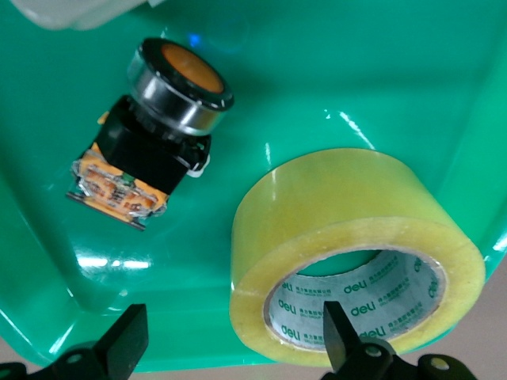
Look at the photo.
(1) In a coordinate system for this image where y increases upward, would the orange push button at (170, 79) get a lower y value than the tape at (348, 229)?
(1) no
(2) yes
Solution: 1
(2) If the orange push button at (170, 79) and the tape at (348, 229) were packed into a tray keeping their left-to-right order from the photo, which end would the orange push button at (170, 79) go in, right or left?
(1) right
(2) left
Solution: 2
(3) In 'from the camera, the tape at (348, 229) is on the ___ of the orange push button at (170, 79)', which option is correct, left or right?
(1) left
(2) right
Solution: 2
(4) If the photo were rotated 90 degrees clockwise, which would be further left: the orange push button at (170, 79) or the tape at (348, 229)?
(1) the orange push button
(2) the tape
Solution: 2
